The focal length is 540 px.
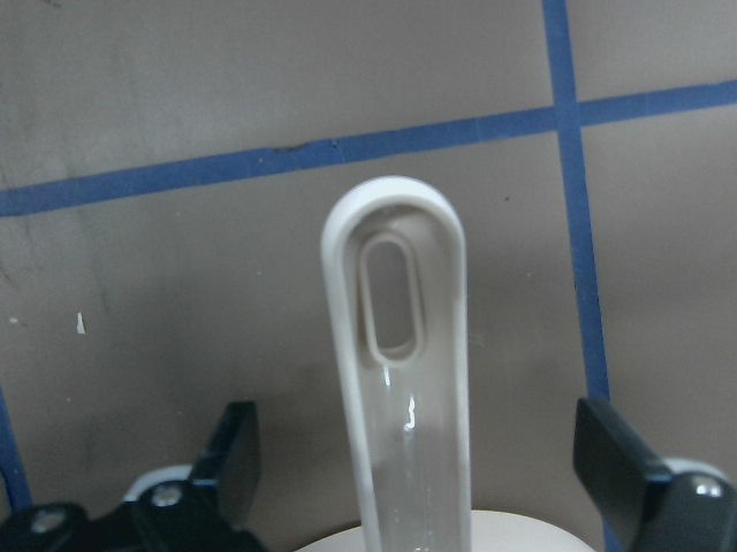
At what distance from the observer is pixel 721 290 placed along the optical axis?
0.231 metres

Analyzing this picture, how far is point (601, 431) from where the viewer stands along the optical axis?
127 millimetres

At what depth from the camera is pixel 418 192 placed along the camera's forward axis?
0.683ft

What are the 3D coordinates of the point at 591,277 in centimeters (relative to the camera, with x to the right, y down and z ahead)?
(8.9, 0.1, 22.3)

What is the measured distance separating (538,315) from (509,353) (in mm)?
20

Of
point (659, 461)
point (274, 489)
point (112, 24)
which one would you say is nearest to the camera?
point (659, 461)

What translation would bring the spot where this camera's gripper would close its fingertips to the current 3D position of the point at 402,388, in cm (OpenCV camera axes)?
(-0.2, 0.6, 5.5)

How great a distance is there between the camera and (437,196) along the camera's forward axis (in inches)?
8.27

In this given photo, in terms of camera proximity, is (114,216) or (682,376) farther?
(682,376)

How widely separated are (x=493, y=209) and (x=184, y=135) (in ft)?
0.398

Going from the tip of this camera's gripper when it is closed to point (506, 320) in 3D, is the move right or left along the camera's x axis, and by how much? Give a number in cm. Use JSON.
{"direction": "right", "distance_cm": 4.1}

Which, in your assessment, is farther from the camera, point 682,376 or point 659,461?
point 682,376

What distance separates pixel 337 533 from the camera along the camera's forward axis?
223 millimetres

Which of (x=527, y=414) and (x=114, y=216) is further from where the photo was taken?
(x=527, y=414)

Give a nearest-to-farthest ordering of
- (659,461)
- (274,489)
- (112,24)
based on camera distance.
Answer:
(659,461), (112,24), (274,489)

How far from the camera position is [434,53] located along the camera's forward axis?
0.206 meters

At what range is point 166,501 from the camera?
0.310 ft

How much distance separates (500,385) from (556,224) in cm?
7.0

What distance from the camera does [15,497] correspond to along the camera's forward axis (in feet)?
0.677

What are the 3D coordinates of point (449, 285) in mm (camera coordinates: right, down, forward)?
(28, 4, 212)

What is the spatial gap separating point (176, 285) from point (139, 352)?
0.097ft

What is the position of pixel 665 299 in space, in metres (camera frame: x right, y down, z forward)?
(0.122, 0.011, 0.228)

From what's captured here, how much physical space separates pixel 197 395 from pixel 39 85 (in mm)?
127

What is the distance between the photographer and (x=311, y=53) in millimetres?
201

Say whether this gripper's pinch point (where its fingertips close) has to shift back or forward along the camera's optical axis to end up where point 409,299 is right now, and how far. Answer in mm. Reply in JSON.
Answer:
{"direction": "forward", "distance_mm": 55}

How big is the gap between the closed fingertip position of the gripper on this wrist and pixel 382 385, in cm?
5.5
